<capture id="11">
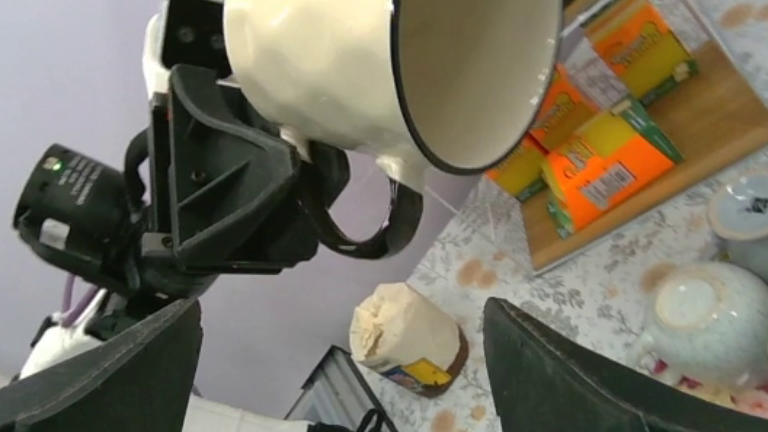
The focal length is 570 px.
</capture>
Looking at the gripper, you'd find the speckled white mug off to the right in this shot.
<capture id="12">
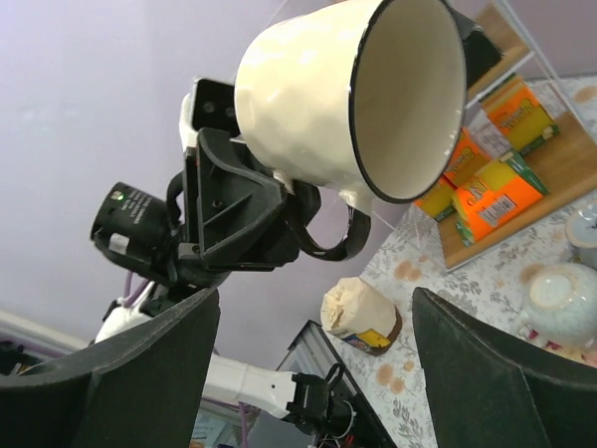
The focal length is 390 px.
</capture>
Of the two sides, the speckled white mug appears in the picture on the right.
